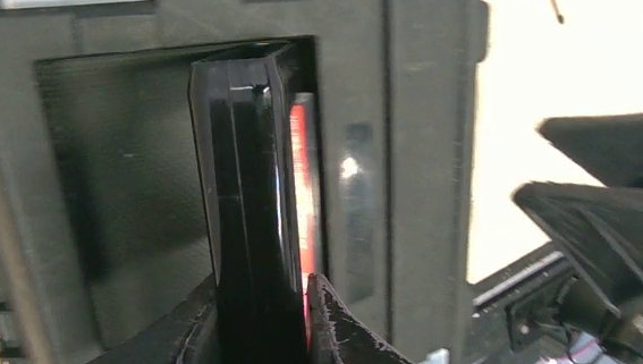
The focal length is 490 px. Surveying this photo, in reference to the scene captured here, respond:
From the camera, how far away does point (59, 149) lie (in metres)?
0.124

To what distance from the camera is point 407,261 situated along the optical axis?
189 millimetres

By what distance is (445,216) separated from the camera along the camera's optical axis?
0.640 feet

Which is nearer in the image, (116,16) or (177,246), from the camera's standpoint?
(116,16)

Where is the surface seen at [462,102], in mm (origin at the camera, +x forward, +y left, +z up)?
(185, -52, 29)

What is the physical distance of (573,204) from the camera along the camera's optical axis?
0.254 m

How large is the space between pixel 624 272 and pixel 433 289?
11.8 cm

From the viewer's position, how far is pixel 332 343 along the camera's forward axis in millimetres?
88

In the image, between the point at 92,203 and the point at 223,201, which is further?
the point at 92,203

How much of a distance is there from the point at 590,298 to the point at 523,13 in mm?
338

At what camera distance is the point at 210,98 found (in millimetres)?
103

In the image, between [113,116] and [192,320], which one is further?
[113,116]

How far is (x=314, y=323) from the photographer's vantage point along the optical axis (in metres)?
0.100

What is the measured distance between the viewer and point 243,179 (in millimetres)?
108

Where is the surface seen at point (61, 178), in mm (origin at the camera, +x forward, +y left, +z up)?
(126, 69, 1)

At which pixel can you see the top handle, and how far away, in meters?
(245, 185), 0.109 meters

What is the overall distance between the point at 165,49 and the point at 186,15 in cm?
1.1
